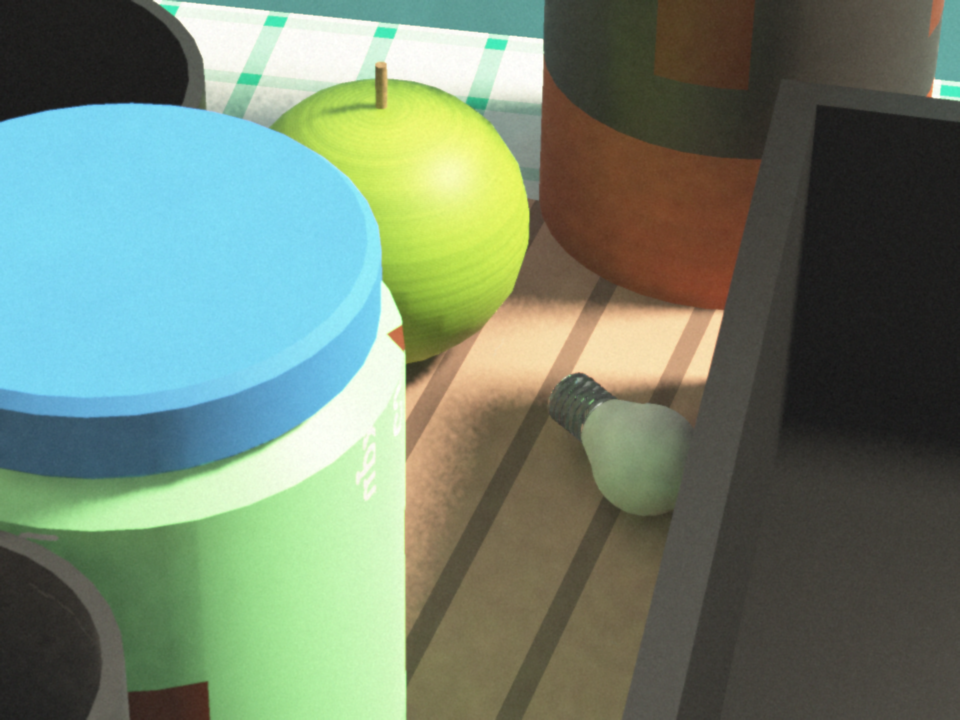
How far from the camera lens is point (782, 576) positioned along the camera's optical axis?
582 mm

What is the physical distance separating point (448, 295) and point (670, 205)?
0.204 feet

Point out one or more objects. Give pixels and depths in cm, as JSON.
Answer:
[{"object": "bulb", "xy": [625, 444], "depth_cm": 58.8}]

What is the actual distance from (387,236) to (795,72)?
9.4cm

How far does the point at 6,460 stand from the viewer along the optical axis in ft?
1.403

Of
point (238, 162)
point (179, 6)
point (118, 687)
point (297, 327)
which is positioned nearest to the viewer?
point (118, 687)

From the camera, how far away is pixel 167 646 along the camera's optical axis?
444 mm

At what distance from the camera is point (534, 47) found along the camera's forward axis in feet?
2.455

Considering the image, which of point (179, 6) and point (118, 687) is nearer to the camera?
point (118, 687)

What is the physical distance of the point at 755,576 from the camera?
1.910 feet

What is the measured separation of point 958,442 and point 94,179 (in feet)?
0.737

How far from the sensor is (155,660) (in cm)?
44.5

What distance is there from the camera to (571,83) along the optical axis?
0.649 meters

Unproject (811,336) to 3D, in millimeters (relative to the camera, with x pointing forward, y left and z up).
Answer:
(619, -69, 5)

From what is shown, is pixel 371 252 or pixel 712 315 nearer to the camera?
pixel 371 252

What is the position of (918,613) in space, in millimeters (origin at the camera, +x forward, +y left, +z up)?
(574, -85, -49)

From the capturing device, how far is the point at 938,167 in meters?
0.589

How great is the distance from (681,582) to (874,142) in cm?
14.8
